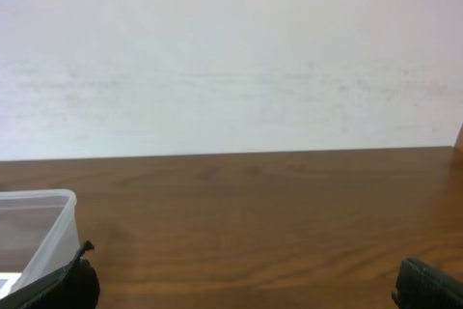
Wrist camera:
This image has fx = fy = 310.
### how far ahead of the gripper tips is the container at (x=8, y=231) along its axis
About 7.5 inches.

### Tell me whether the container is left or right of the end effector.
Left.

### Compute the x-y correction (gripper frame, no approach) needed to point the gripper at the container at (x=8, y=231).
Left: 9.6 inches; down: 4.7 inches.

